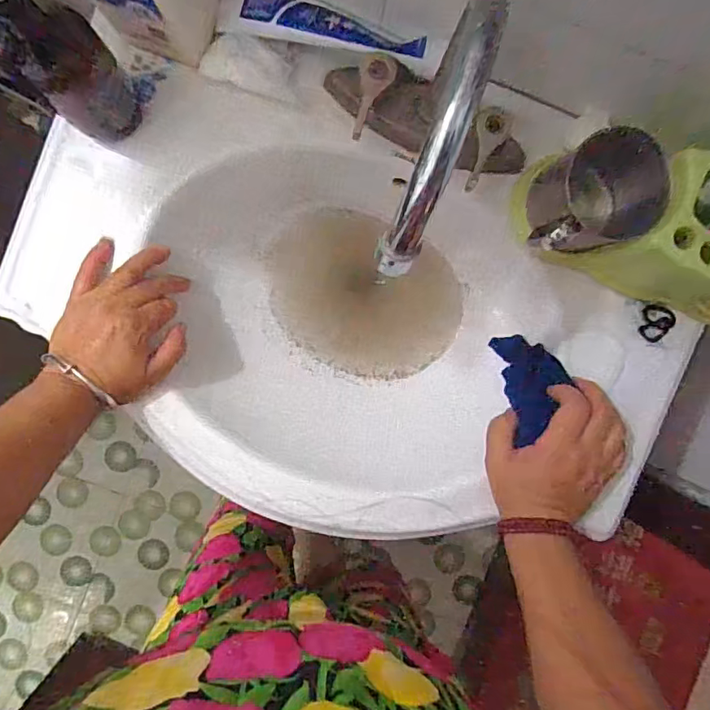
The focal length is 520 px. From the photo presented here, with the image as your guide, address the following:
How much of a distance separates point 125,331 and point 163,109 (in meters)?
0.199

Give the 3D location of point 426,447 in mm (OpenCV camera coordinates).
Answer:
(71, 92, 514)

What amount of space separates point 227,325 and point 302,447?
0.476ft

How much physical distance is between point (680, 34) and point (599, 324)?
22.8cm

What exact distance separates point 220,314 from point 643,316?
1.313ft

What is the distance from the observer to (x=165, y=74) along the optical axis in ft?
1.462

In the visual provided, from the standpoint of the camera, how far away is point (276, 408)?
0.523 meters

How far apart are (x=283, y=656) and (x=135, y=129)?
42.7cm

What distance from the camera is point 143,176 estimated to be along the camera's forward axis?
0.455 m

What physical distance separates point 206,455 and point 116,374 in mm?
107

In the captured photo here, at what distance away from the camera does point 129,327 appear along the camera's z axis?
1.352 feet

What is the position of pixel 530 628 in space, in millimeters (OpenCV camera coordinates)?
(132, 207, 391)

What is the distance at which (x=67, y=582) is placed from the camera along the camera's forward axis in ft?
4.055

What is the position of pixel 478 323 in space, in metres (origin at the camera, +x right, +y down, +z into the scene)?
(0.129, -0.033, 0.542)

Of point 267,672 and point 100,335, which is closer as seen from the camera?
point 267,672

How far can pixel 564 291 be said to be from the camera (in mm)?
467

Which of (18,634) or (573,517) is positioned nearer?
(573,517)

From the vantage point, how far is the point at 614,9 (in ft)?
1.343

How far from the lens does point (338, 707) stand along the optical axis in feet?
0.827

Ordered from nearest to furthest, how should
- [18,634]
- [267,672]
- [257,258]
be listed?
[267,672], [257,258], [18,634]

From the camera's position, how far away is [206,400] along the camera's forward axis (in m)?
0.491

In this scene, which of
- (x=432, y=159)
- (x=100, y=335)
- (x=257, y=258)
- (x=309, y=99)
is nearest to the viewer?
(x=432, y=159)

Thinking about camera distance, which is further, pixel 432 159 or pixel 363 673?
pixel 363 673
